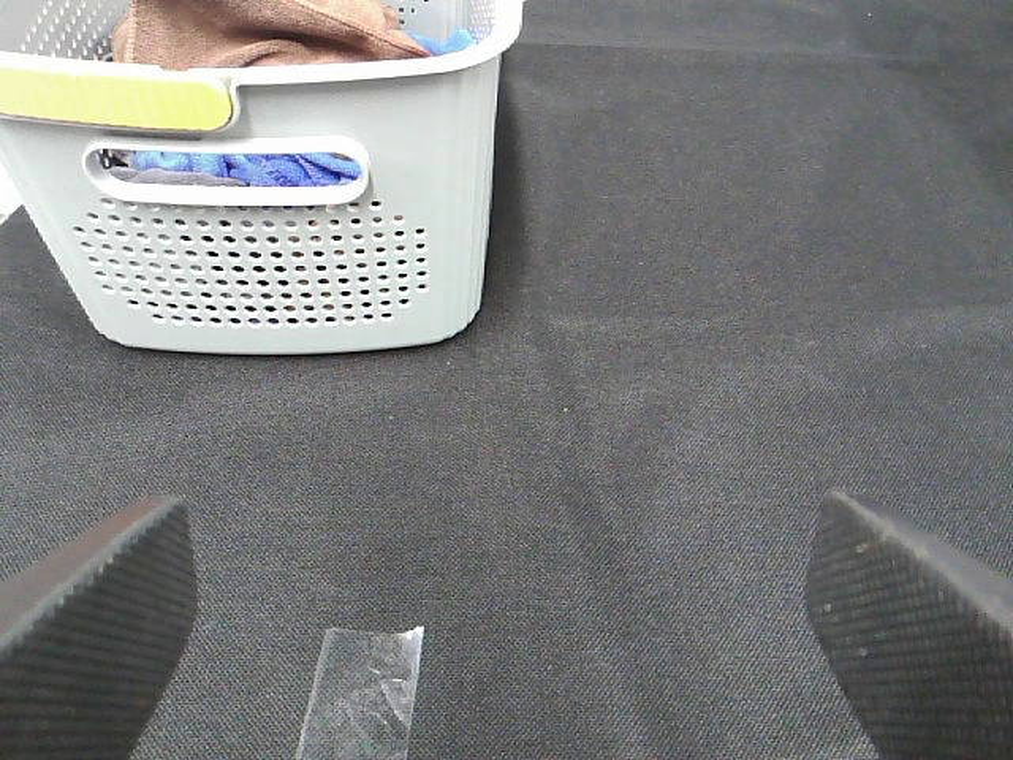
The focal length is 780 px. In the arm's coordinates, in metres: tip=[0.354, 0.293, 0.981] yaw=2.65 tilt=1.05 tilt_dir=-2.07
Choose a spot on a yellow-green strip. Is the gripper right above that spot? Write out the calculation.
Yellow-green strip: at (119, 98)
Where the gripper would land: below the picture
Offset right in the picture ≈ -0.134 m
Offset up in the picture ≈ 0.194 m
Picture right, in the arm's axes = (cos(yaw), sin(yaw)) = (cos(2.65), sin(2.65)) = (-0.882, 0.472)
Picture up, in the arm's axes = (-sin(yaw), cos(yaw)) = (-0.472, -0.882)
Move = offset right * picture right + offset up * picture up = -0.134 * (-0.882, 0.472) + 0.194 * (-0.472, -0.882) = (0.027, -0.234) m
New position = tip + move = (0.354, 0.293) + (0.027, -0.234) = (0.381, 0.059) m
Distance to move = sqrt(0.027^2 + (-0.234)^2) = 0.236 m
Lined up (within 0.02 m)? 0.236 >= 0.02, so no
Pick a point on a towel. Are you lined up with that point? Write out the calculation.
Towel: at (261, 29)
Where the gripper would land: below the picture
Offset right in the picture ≈ -0.138 m
Offset up in the picture ≈ 0.387 m
Picture right, in the arm's axes = (cos(yaw), sin(yaw)) = (cos(2.65), sin(2.65)) = (-0.882, 0.472)
Picture up, in the arm's axes = (-sin(yaw), cos(yaw)) = (-0.472, -0.882)
Move = offset right * picture right + offset up * picture up = -0.138 * (-0.882, 0.472) + 0.387 * (-0.472, -0.882) = (-0.061, -0.406) m
New position = tip + move = (0.354, 0.293) + (-0.061, -0.406) = (0.293, -0.113) m
Distance to move = sqrt((-0.061)^2 + (-0.406)^2) = 0.411 m
Lined up (within 0.02 m)? 0.411 >= 0.02, so no
